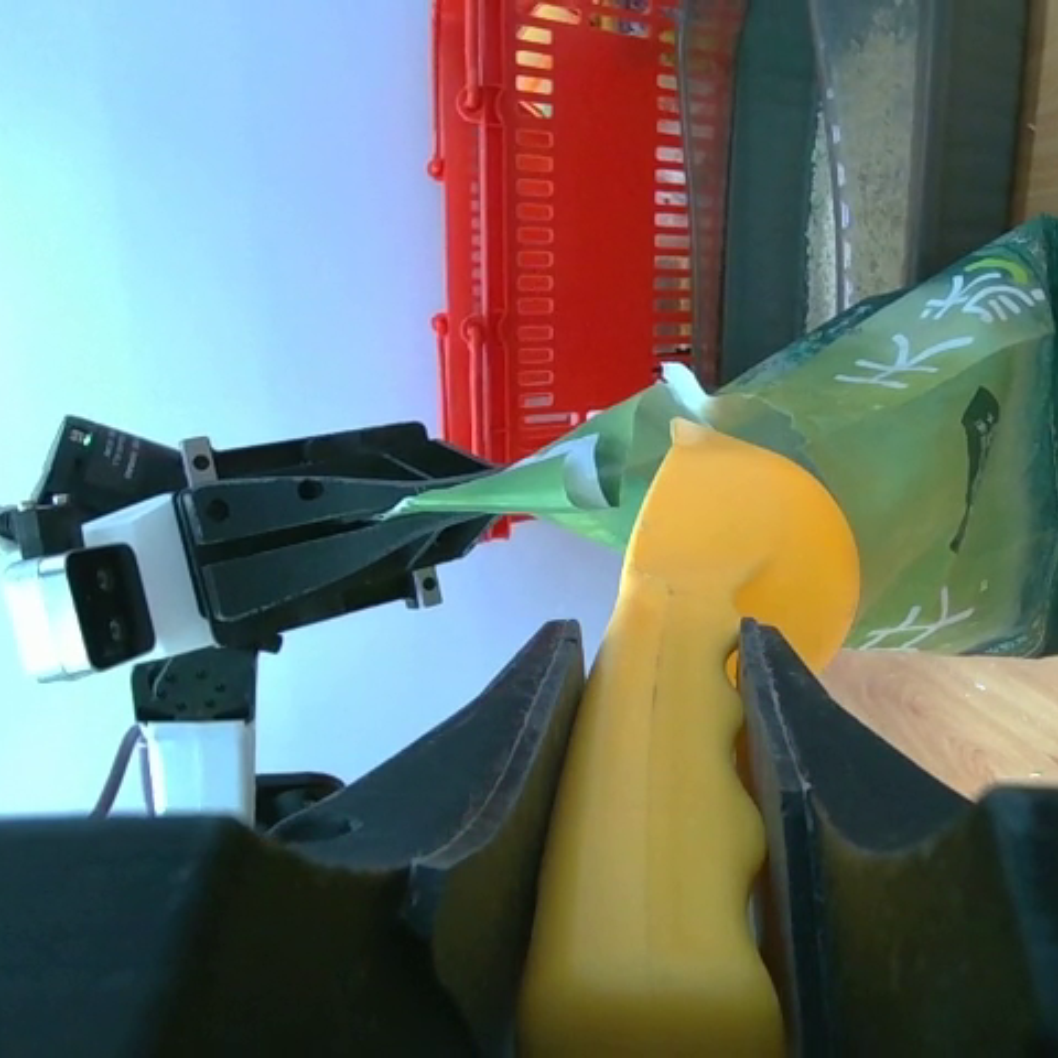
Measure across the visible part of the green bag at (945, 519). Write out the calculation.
True size ≈ 11.6 cm
Edge pixels: (858, 307), (1000, 653)
Size in the image = √((1000 − 858)² + (653 − 307)²) = 374 px
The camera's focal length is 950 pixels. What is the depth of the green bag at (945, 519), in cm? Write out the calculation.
Depth = focal length × true size ÷ size in the image = 950 × 11.6 ÷ 374 = 29.5 cm
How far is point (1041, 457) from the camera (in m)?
0.27
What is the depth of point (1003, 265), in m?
0.27
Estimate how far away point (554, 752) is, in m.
0.10
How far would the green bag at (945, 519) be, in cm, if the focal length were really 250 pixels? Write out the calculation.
Depth = focal length × true size ÷ size in the image = 250 × 11.6 ÷ 374 = 7.8 cm
